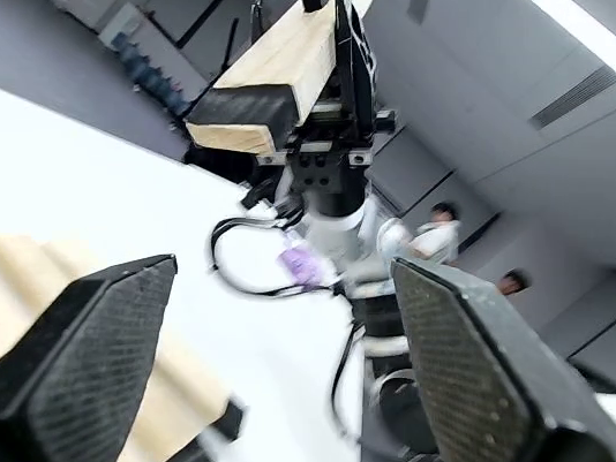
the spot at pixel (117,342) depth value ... 0.07 m
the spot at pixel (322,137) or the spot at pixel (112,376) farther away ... The spot at pixel (322,137)
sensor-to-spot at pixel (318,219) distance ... 0.30 m
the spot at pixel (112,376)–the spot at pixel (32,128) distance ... 0.54 m
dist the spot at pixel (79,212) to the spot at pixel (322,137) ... 0.32 m
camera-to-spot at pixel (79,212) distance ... 0.40 m
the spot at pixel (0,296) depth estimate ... 0.21 m
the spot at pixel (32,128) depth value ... 0.46 m
